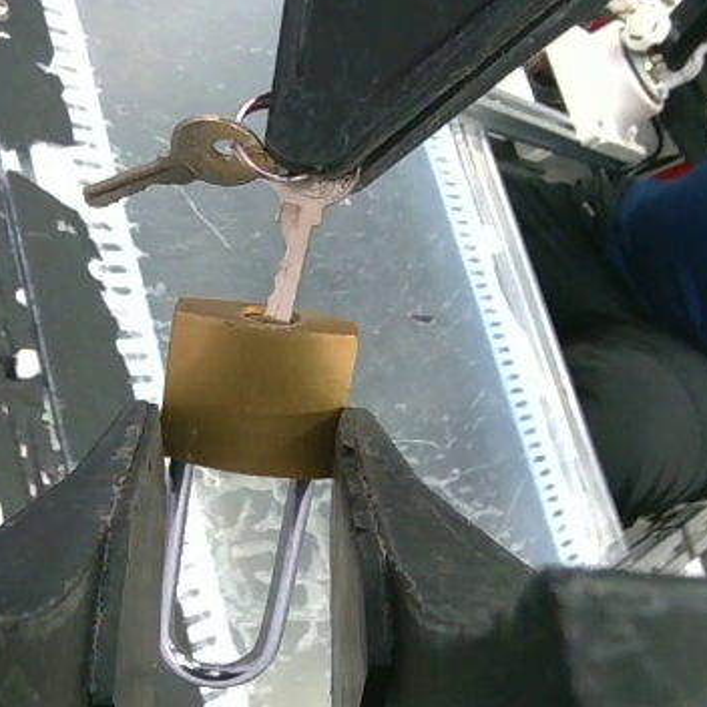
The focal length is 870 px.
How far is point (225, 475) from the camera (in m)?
0.421
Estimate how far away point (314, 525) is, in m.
0.452
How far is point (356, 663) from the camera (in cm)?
9.3
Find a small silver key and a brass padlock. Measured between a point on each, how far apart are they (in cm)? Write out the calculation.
Small silver key: at (197, 159), depth ≈ 13.4 cm
Brass padlock: at (256, 372), depth ≈ 13.7 cm
Gap across the image ≈ 3.4 cm
Depth gap = 13.7 − 13.4 = 0.3 cm
Distance = √(gap across the image² + depth gap²) = √(3.4² + 0.3²) = 3.4 cm
